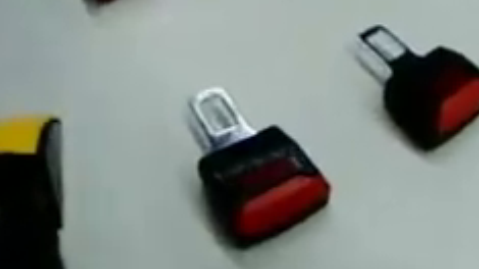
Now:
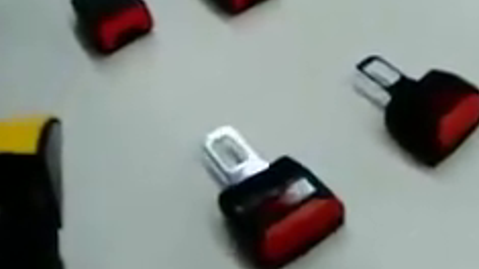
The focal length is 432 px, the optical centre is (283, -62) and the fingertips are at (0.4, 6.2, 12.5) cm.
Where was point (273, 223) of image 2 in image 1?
[254, 196]
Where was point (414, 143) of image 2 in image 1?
[412, 125]
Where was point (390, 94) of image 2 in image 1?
[392, 69]
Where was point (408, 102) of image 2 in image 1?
[409, 81]
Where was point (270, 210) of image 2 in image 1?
[251, 182]
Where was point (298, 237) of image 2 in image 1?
[279, 214]
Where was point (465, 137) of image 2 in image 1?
[465, 124]
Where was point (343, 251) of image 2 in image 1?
[326, 231]
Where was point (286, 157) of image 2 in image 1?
[274, 127]
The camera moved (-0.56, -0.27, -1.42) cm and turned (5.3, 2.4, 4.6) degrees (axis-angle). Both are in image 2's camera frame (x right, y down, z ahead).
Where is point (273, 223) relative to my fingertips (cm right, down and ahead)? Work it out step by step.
Same point in image 1: (254, 196)
Lens distortion: too large to triangulate
Estimated depth: about 16.1 cm
Right of the camera: about -0.5 cm
Down from the camera: about 12.6 cm
Offset = (right, down, depth) - fingertips = (-0.5, 12.6, 16.1) - (0.4, 6.2, 12.5) = (-0.9, 6.4, 3.6) cm
Would closing now pinch that exact spot? no
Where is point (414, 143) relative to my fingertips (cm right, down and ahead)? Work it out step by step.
Same point in image 1: (412, 125)
Lens distortion: too large to triangulate
Estimated depth: about 21.3 cm
Right of the camera: about 7.3 cm
Down from the camera: about 11.4 cm
Offset = (right, down, depth) - fingertips = (7.3, 11.4, 21.3) - (0.4, 6.2, 12.5) = (6.9, 5.2, 8.8) cm
Would closing now pinch that exact spot? no
